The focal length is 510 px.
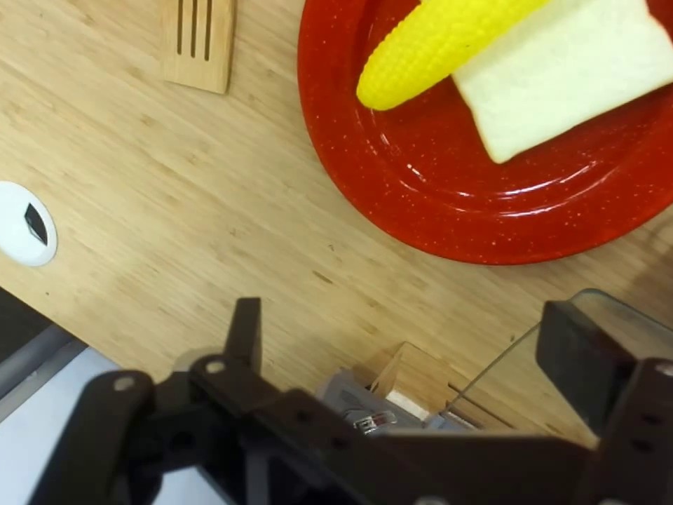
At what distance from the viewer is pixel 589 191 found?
0.339 m

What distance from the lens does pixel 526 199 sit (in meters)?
0.355

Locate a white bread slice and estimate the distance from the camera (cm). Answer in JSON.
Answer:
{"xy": [567, 76], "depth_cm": 29.8}

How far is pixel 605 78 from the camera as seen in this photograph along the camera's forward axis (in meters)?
0.292

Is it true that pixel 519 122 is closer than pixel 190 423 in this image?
No

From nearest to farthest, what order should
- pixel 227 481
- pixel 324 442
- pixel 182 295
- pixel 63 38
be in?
pixel 324 442
pixel 227 481
pixel 63 38
pixel 182 295

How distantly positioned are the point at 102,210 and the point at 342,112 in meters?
0.266

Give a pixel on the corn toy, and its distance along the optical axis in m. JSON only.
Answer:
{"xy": [437, 50], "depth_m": 0.287}

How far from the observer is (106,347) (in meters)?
0.559

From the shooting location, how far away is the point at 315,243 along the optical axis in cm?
42.8

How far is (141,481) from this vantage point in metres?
0.106

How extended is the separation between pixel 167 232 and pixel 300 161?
156 millimetres

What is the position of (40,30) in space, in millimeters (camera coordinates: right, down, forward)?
(-247, -185, 417)

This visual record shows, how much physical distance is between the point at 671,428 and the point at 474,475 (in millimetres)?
36

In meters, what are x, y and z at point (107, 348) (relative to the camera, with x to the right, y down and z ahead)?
(-0.255, 0.107, 0.560)

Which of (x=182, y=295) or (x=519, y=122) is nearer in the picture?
(x=519, y=122)

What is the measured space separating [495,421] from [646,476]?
1.315ft

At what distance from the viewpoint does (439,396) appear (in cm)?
43.0

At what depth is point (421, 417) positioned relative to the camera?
40.1cm
